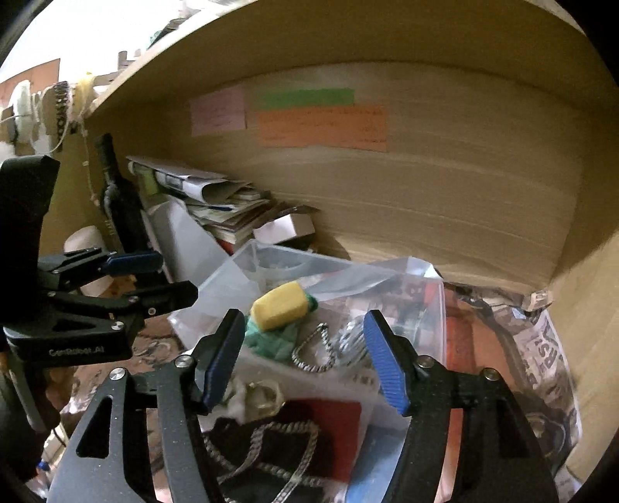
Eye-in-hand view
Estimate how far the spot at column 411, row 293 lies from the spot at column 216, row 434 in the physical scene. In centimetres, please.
25.6
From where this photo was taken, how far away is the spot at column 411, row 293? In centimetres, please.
27.1
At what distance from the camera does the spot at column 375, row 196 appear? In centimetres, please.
33.0
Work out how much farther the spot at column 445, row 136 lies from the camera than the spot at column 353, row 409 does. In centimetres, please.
8.6
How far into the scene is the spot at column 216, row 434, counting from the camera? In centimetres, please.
12.4
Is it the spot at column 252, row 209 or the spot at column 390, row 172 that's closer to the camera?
spot at column 390, row 172
